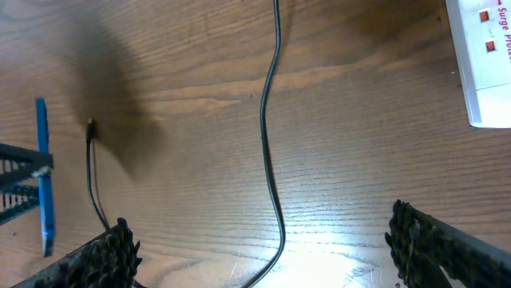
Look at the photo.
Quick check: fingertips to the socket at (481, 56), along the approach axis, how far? 12.5 cm
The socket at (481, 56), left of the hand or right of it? right
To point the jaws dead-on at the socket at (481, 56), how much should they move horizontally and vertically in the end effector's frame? 16.5 cm to the right / 5.1 cm up
